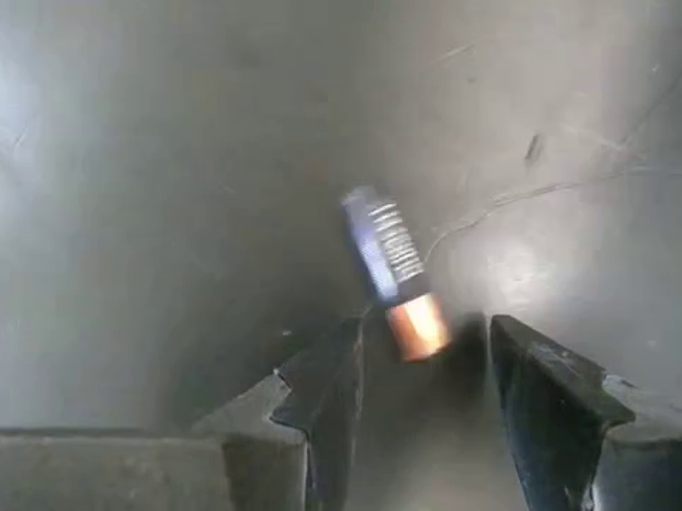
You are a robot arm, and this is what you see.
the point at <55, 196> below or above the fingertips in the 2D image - Above.
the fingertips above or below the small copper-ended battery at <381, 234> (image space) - Below.
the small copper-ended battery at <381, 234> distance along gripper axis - 1 cm.
